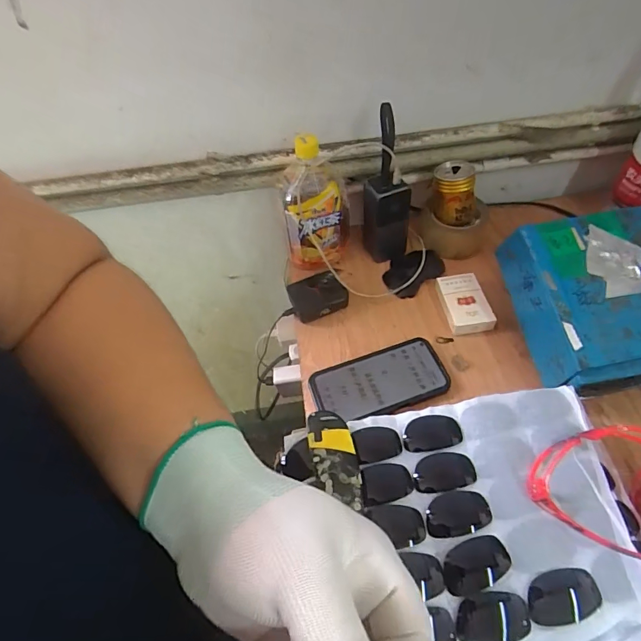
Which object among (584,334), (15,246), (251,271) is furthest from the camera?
(251,271)

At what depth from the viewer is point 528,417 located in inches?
16.13

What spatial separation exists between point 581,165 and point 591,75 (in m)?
0.139

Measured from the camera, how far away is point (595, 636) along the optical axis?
0.322 meters

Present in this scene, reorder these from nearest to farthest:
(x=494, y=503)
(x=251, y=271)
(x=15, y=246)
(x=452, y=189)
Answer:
(x=15, y=246), (x=494, y=503), (x=452, y=189), (x=251, y=271)

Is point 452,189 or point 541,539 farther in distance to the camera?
point 452,189

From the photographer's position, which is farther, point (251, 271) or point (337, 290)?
point (251, 271)

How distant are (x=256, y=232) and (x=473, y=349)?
15.35 inches

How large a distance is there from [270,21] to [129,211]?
35.6 cm

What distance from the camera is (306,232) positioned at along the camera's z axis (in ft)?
1.954

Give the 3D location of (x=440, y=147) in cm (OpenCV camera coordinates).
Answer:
(18.5, -26.7, 63.8)

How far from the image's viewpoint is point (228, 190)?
627mm

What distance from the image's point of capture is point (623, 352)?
17.26 inches

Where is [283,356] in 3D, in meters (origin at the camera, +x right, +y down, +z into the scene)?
(-0.058, 0.056, 0.695)

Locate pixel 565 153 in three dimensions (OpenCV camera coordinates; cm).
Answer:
(39.7, -27.1, 66.0)

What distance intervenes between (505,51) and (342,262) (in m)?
0.369

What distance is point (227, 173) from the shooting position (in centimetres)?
60.8

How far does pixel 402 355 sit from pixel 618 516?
0.271m

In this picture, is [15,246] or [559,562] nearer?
[15,246]

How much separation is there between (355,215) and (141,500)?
1.860 ft

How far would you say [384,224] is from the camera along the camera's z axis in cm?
61.7

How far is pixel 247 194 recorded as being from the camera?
632 mm

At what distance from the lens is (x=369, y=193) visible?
1.882ft
